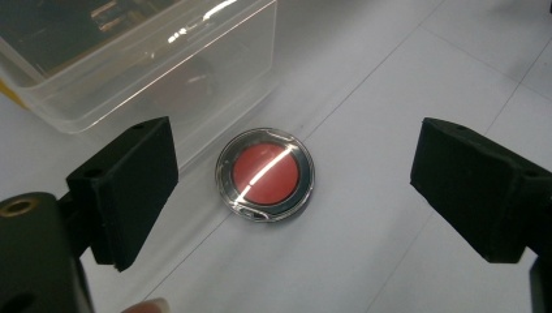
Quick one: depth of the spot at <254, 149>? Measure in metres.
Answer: 0.185 metres
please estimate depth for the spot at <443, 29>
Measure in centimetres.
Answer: 25.0 centimetres
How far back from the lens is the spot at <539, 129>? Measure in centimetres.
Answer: 20.9 centimetres
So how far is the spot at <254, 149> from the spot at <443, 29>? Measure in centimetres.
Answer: 20.7 centimetres
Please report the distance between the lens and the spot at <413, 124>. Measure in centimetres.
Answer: 20.6 centimetres
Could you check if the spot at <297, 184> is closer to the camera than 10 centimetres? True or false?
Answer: false
